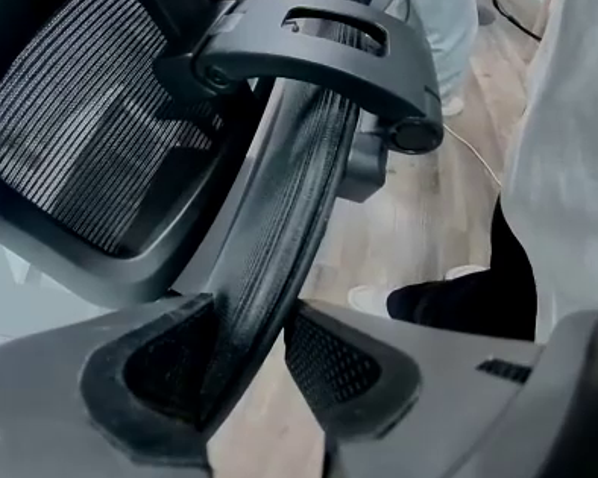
* **point [342, 272] distance from viewpoint:** 916 mm
* **viewer distance to point [409, 258]:** 865 mm
* **estimated depth of point [372, 252]:** 907 mm
